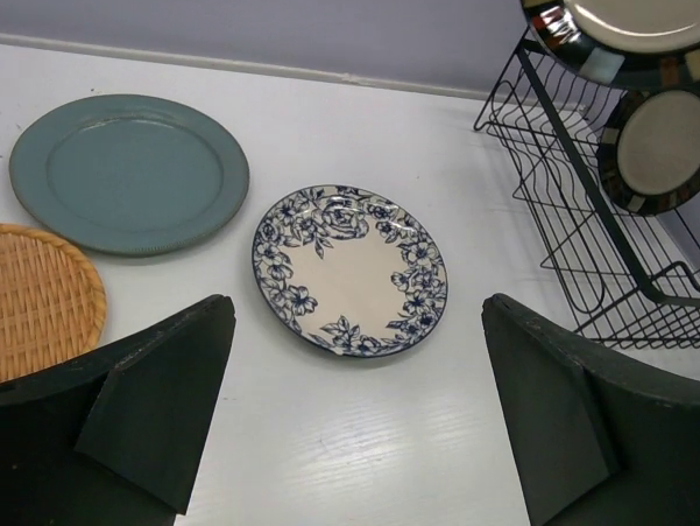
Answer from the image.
Which half of the picture would contain the part of the rack at pixel (635,268), right or left, after a flip that keeps the left and right edges where they are? Answer: right
Which half of the photo would you search to find the part of the rack at pixel (635,268), right or left? Answer: right
